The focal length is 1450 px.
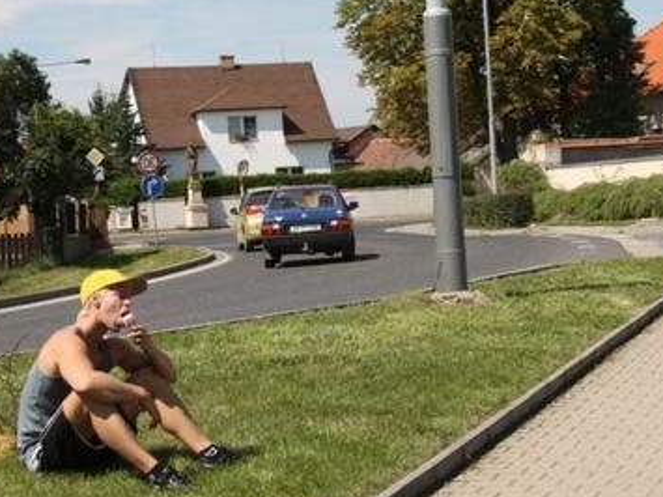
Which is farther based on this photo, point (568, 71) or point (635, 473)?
point (568, 71)

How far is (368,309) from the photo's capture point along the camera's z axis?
14.8 m

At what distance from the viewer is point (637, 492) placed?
22.8 ft

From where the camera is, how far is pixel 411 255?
29042 mm

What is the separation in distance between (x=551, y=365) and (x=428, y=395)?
1678 mm

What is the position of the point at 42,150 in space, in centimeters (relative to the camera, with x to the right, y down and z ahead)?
(-707, -240, 3576)

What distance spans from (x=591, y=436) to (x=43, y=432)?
3194 mm

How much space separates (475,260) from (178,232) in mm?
44103

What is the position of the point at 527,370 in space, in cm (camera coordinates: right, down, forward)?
(140, 87, 1031)

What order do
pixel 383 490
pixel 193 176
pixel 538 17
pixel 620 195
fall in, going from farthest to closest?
1. pixel 193 176
2. pixel 538 17
3. pixel 620 195
4. pixel 383 490

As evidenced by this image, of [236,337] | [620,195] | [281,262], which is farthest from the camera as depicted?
[620,195]

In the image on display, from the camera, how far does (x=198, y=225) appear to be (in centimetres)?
7203

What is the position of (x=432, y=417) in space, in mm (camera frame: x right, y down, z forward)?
(599, 1003, 8613)

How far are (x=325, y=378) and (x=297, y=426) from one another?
1941 mm

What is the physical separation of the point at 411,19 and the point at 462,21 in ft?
7.68

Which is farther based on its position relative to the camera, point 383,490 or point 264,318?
point 264,318

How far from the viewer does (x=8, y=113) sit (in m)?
37.3

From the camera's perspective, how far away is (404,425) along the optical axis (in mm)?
8362

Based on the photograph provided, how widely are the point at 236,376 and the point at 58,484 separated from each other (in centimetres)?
363

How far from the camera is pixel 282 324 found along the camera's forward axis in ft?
46.4

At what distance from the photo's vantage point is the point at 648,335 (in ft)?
42.2

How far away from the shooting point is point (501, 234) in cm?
3864

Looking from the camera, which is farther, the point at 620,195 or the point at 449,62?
the point at 620,195
